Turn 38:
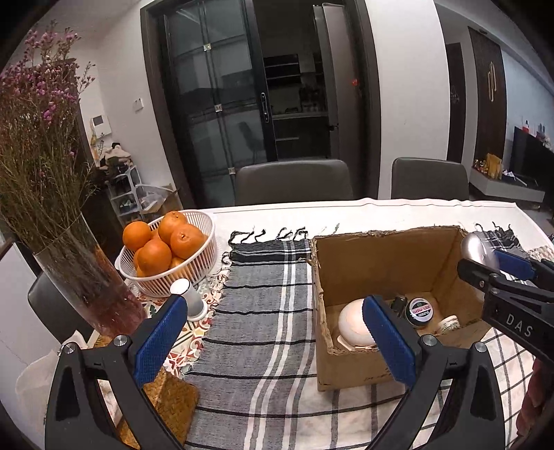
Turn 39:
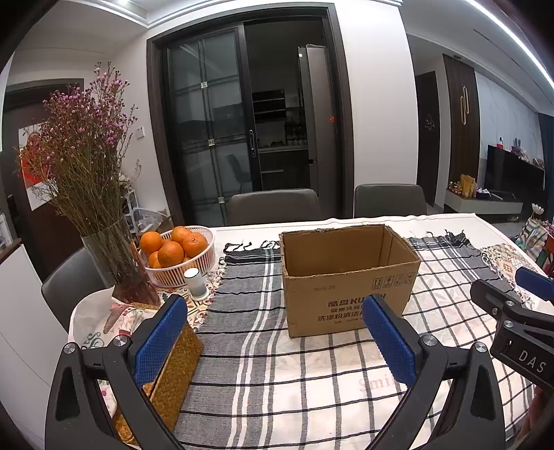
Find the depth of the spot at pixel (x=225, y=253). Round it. The depth is 66 centimeters.
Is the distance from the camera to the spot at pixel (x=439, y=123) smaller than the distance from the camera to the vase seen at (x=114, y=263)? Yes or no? no
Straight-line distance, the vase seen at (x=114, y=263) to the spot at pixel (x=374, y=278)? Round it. Approximately 49 centimeters.
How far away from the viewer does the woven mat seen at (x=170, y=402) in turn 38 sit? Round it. 17 centimeters or so.
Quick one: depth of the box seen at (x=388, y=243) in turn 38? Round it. 24 centimeters from the camera.
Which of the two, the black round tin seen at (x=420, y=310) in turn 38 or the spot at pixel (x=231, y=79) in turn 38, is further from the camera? The spot at pixel (x=231, y=79) in turn 38.
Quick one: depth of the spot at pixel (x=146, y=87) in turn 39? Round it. The camera is 119 centimeters from the spot at pixel (x=146, y=87) in turn 39.
